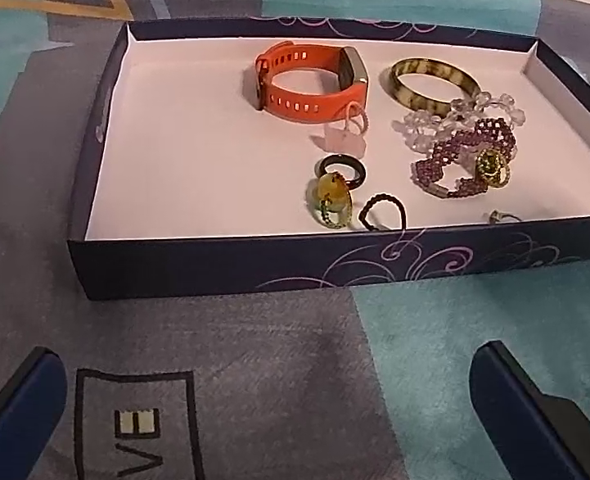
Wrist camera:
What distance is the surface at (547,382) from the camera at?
171 mm

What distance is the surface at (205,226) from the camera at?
206 mm

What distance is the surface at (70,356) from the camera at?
159 mm

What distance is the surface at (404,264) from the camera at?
189 mm

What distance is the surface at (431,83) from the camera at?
312 mm

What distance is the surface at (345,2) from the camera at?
359 mm

